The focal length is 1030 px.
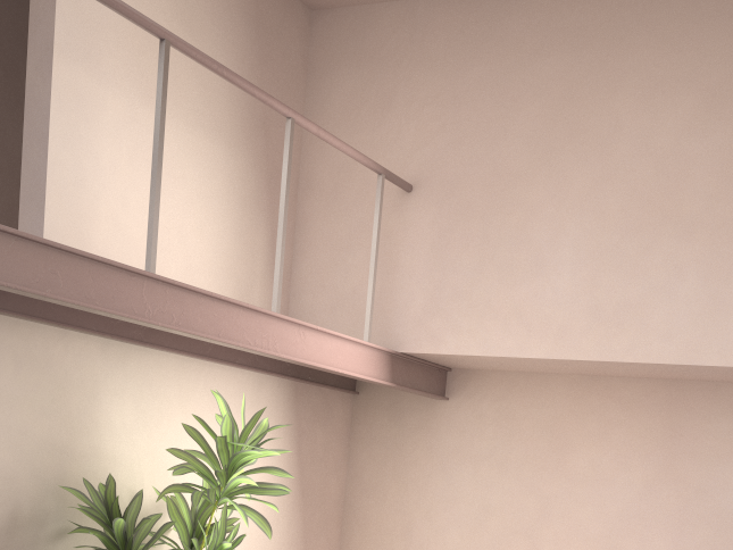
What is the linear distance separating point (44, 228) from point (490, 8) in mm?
2821

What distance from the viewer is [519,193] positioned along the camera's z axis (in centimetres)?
612

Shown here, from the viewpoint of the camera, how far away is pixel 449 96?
6481 mm

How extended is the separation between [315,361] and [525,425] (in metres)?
1.64

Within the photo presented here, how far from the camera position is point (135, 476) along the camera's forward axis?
17.8 ft

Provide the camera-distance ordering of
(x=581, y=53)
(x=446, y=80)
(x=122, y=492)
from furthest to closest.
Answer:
(x=446, y=80), (x=581, y=53), (x=122, y=492)

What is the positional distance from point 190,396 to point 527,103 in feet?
8.12

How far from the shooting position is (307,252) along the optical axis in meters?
6.79

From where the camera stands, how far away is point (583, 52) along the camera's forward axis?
240 inches

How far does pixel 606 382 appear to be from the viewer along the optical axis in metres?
6.31

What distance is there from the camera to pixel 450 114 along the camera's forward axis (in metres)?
6.45

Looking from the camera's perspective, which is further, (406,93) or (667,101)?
(406,93)

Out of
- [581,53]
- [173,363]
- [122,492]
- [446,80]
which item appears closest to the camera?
[122,492]

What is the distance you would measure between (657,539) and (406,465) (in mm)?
1799

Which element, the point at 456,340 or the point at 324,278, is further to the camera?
the point at 324,278

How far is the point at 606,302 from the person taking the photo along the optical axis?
571 cm

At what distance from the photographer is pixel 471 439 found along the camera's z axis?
22.0ft

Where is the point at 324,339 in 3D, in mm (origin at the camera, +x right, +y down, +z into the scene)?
(-226, 335, 5670)

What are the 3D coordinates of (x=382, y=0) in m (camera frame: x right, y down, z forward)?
(0.12, -1.54, 6.82)

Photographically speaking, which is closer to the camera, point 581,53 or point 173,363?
point 173,363

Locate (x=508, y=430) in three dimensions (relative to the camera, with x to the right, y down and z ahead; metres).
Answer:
(0.89, 0.95, 6.57)

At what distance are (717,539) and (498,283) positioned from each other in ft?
6.42

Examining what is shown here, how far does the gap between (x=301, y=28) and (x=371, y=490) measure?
2.85m
